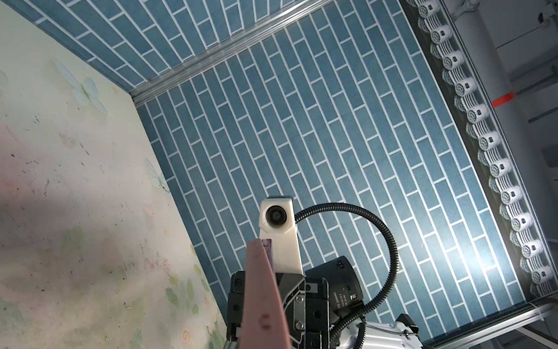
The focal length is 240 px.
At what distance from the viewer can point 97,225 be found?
13.55 inches

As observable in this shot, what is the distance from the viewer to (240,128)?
2.479 feet

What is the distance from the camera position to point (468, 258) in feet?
2.362

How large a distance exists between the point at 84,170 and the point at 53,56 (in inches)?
8.69

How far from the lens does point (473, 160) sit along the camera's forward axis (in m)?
0.742

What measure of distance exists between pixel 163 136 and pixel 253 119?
11.52 inches

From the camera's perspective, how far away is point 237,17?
27.83 inches

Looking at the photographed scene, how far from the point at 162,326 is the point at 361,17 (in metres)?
0.906

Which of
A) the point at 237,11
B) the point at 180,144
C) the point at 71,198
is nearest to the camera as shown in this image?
the point at 71,198

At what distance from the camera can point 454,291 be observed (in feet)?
2.336

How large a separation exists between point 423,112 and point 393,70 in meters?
0.145

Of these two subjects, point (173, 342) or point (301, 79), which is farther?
point (301, 79)

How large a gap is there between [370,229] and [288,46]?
0.575m

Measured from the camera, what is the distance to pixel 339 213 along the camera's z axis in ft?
2.400

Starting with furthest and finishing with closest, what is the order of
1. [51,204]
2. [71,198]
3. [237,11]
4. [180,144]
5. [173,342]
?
[180,144]
[237,11]
[173,342]
[71,198]
[51,204]

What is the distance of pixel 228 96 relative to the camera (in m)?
0.766

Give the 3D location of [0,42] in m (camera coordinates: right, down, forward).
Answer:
(-0.393, -0.174, 0.332)

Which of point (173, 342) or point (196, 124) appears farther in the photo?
point (196, 124)

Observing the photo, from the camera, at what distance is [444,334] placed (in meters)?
0.701

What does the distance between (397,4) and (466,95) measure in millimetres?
317

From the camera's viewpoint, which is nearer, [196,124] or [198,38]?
[198,38]

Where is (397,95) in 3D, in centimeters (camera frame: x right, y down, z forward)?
(34.4, -20.8, 76.3)

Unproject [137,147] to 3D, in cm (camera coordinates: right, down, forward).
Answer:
(-35.8, -6.0, 58.7)
